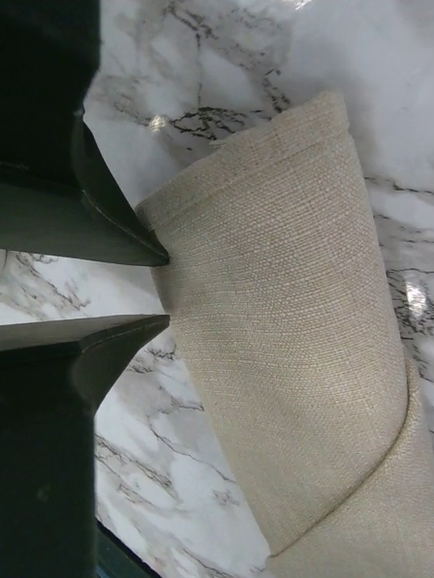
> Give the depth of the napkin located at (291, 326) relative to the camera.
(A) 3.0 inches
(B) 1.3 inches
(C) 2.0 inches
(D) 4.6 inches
(D)
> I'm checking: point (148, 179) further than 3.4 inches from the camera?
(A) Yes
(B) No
(A)
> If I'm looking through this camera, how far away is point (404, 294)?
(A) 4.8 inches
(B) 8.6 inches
(A)
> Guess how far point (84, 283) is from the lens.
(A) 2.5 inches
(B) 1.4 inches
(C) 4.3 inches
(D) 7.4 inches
(D)
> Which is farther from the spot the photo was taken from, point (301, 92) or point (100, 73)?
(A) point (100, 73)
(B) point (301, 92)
(A)
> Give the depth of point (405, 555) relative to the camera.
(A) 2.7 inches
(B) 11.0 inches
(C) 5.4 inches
(C)
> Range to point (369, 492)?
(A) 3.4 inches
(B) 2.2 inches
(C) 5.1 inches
(C)
